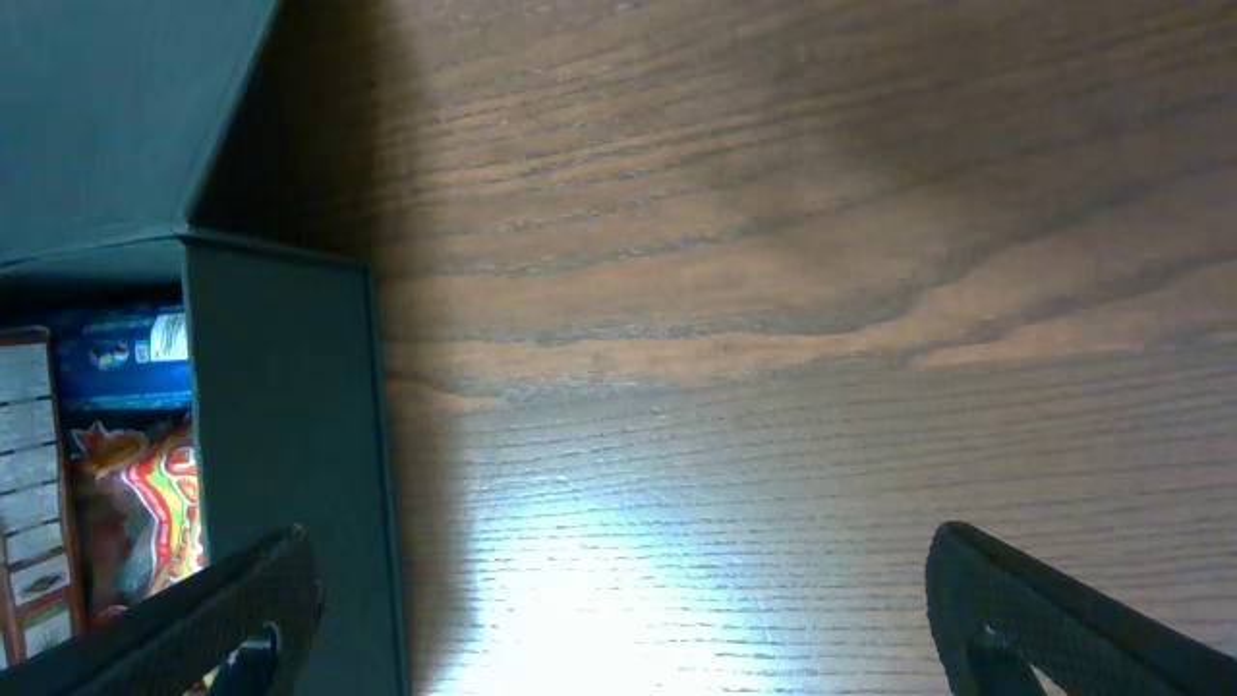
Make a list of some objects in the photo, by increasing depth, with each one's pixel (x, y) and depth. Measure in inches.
1. dark green box: [115, 115]; 7.9 in
2. blue package: [134, 358]; 8.6 in
3. colorful candy bag: [136, 492]; 9.3 in

